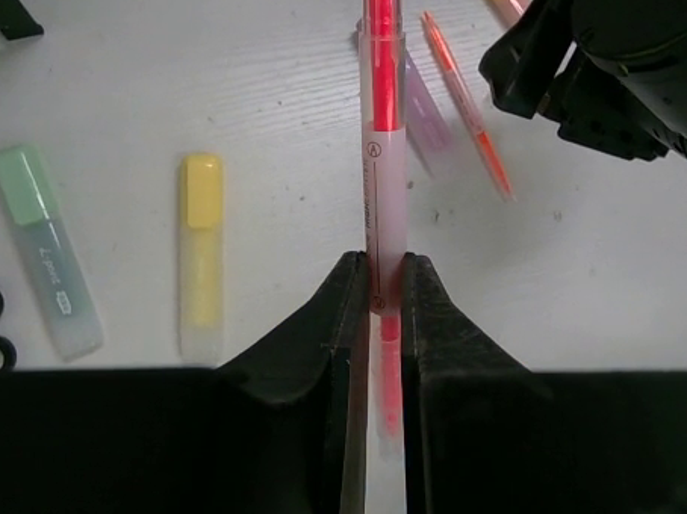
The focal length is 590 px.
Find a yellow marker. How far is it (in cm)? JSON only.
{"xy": [200, 195], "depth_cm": 33.9}
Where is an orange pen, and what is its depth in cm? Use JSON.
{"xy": [468, 109], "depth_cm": 40.5}
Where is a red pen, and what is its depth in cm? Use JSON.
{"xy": [382, 29], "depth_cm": 12.3}
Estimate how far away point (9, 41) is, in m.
0.337
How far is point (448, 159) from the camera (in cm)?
39.8
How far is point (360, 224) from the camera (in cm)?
37.7
